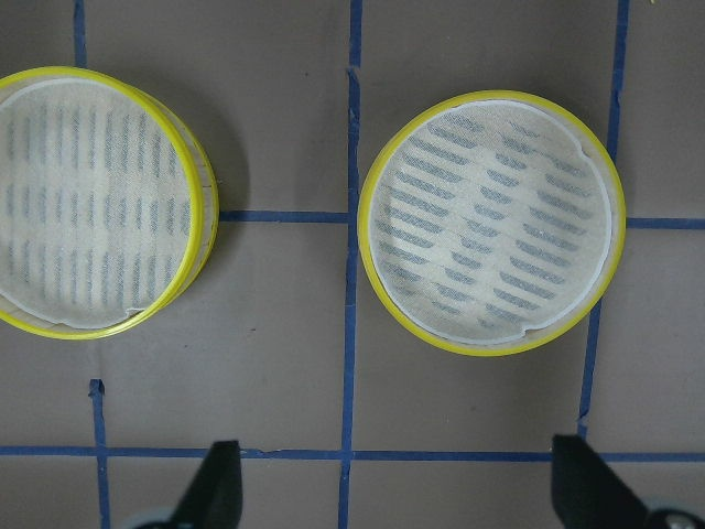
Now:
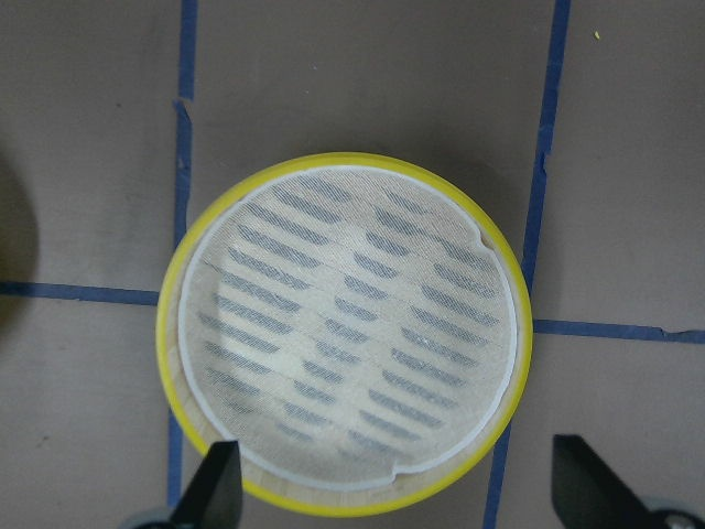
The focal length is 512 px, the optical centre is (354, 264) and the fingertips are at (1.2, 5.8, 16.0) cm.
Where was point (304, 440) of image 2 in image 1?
[453, 313]
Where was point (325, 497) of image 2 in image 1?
[476, 347]
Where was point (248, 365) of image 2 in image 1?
[412, 258]
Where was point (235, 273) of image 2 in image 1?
[401, 190]
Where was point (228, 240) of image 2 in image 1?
[397, 165]
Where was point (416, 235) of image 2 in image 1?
[532, 153]
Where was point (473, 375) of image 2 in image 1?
[577, 256]
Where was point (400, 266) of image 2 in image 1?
[520, 177]
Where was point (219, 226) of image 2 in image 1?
[392, 155]
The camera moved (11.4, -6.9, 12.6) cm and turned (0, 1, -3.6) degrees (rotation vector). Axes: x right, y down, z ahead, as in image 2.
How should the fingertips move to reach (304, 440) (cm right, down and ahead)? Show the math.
Same point in image 1: (453, 313)
Lens distortion: small
Corrected for the turn = (453, 313) rotated by (0, -1, 3.6) degrees = (441, 319)
Shift in x = 441 - 304 = 137 px
Pixels from centre = 441 - 354 = 87 px
Depth = (focal length · move right - pixels from centre · move ahead) / shift = (512 · 11.4 - 87 · 12.6) / 137 = (5836.8 - 1096.2) / 137 = 4740.6 / 137 = 34.6 cm
Right of the camera = (x - centre x) · depth / focal length = (304 - 354) · 34.6 / 512 = -3.4 cm
Down from the camera = (y - centre y) · depth / focal length = (440 - 264) · 34.6 / 512 = 11.9 cm
From the fingertips = (right, down, depth) - fingertips = (-3.4, 11.9, 34.6) - (1.2, 5.8, 16.0) = (-4.6, 6.1, 18.6) cm
Would the fingertips close on that exact spot? no
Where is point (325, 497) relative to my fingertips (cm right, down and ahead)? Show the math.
Same point in image 1: (476, 347)
Lens distortion: small
Corrected for the turn = (476, 347) rotated by (0, -1, 3.6) degrees = (461, 354)
Shift in y = 354 - 497 = -143 px
Pixels from centre = 354 - 264 = 90 px
Depth = (focal length · move down - pixels from centre · move ahead) / shift = (512 · (-6.9) - 90 · 12.6) / (-143) = (-3532.8 - 1134) / (-143) = -4666.8 / (-143) = 32.6 cm
Right of the camera = (x - centre x) · depth / focal length = (325 - 354) · 32.6 / 512 = -1.8 cm
Down from the camera = (y - centre y) · depth / focal length = (497 - 264) · 32.6 / 512 = 14.8 cm
From the fingertips = (right, down, depth) - fingertips = (-1.8, 14.8, 32.6) - (1.2, 5.8, 16.0) = (-3.0, 9.0, 16.6) cm
Would the fingertips close on that exact spot? no
